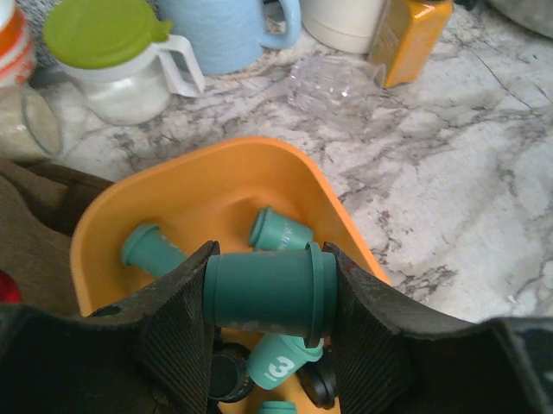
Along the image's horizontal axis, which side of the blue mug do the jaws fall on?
right

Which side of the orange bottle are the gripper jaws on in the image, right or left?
left

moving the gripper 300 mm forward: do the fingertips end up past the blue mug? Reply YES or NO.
YES

